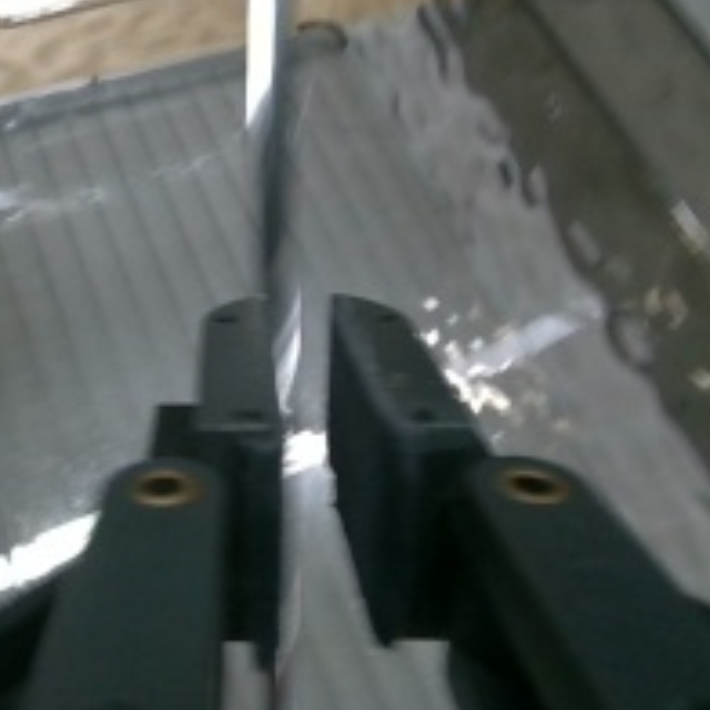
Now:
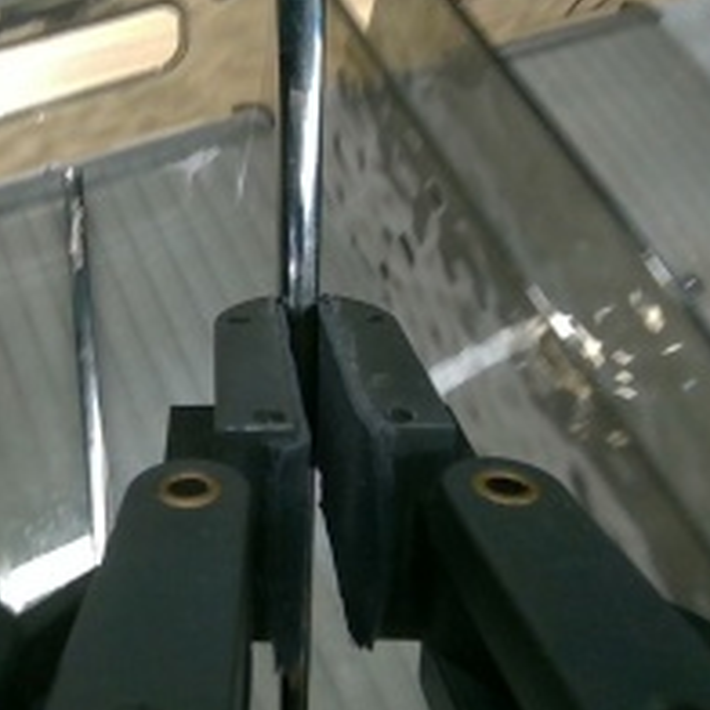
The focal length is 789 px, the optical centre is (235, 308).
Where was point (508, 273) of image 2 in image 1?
[645, 192]
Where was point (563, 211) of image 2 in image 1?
[695, 133]
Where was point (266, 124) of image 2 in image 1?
[335, 45]
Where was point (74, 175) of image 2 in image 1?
[123, 88]
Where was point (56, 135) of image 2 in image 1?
[107, 40]
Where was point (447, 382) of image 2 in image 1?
[541, 337]
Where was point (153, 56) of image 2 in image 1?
out of view
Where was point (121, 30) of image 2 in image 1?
out of view
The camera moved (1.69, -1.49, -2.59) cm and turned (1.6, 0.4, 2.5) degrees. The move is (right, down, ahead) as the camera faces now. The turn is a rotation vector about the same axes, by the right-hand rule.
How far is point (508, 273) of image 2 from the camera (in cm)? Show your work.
In image 1: (645, 192)
Lens distortion: small
With the camera's turn undone = (645, 192) rotated by (-1.6, -0.4, -2.5) degrees = (631, 197)
Parallax in x = 631 − 508 = 123 px
Pixels from centre = 631 − 235 = 396 px
Depth = (focal length × move right − pixels from centre × move ahead) / parallax = (789 × 1.69 − 396 × (-2.59)) / 123 = (1333.41 − (-1025.64)) / 123 = 2359.05 / 123 = 19.2 cm
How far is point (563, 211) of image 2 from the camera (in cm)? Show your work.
In image 1: (695, 133)
Lens distortion: small
With the camera's turn undone = (695, 133) rotated by (-1.6, -0.4, -2.5) degrees = (677, 137)
Parallax in x = 677 − 563 = 114 px
Pixels from centre = 677 − 235 = 442 px
Depth = (focal length × move right − pixels from centre × move ahead) / parallax = (789 × 1.69 − 442 × (-2.59)) / 114 = (1333.41 − (-1144.78)) / 114 = 2478.19 / 114 = 21.7 cm
